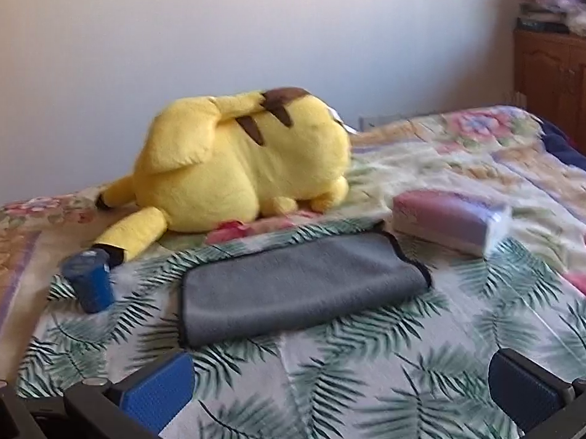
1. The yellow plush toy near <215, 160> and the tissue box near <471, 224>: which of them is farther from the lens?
The yellow plush toy, I'd say.
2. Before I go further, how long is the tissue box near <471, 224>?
Estimated 17.3 cm.
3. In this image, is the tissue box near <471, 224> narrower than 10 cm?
Yes.
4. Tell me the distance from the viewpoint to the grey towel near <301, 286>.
The grey towel near <301, 286> sits about 55.6 cm away.
